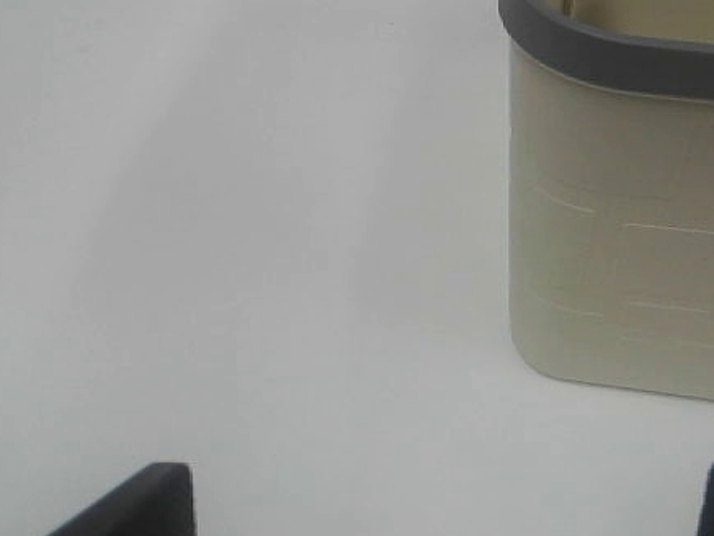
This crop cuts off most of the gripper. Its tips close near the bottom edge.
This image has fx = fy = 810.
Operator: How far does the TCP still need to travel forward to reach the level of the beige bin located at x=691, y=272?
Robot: Roughly 20.8 centimetres.
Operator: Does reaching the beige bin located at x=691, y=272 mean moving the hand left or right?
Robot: Right.
